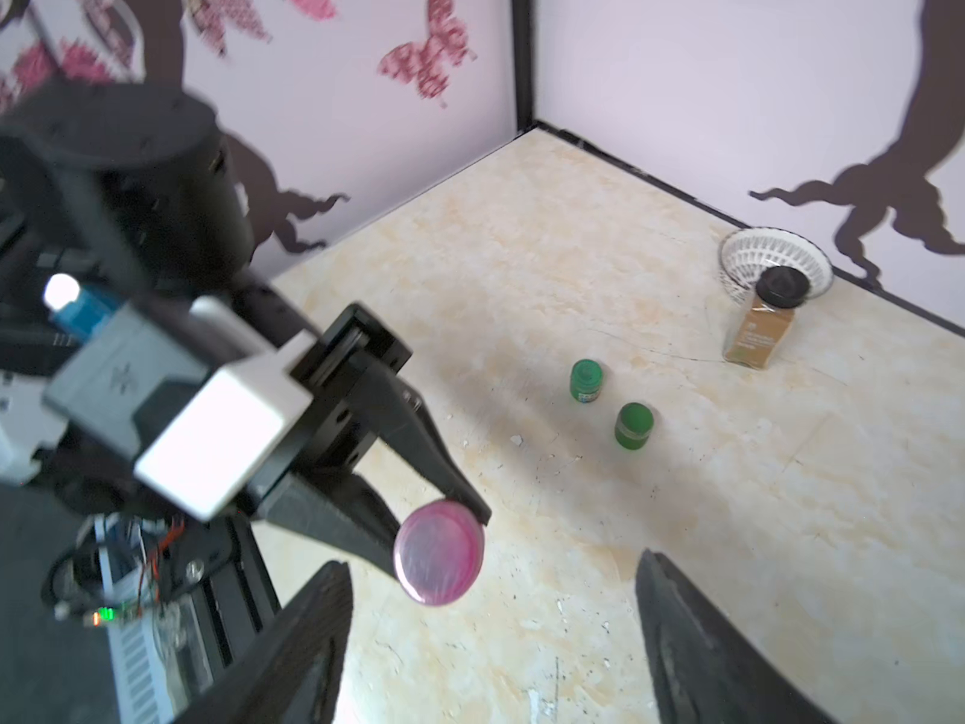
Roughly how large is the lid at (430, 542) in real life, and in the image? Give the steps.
Physical size ≈ 3.3 cm
Edge pixels: (405, 518), (472, 584)
Size in the image = √((472 - 405)² + (584 - 518)²) = 94 px
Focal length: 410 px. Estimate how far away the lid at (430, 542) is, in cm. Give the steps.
Distance = focal length × physical size / size in the image = 410 × 3.3 / 94 = 14.4 cm
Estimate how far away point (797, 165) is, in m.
0.532
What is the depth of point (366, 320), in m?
0.185
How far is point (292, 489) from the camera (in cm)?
16.3
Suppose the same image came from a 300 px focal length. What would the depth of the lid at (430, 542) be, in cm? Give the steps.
Distance = focal length × physical size / size in the image = 300 × 3.3 / 94 = 10.5 cm
